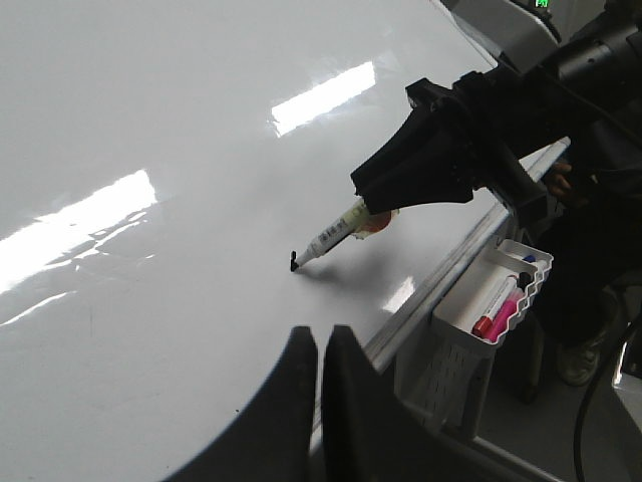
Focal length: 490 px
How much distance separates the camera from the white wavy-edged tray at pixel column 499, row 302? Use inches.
26.4 inches
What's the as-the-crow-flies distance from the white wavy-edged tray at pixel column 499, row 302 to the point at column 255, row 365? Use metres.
0.458 metres
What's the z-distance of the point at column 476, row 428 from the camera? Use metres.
1.215 metres
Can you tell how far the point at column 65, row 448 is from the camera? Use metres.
0.241 metres
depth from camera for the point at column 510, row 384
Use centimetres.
144.1 centimetres
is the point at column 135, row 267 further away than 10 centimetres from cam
Yes
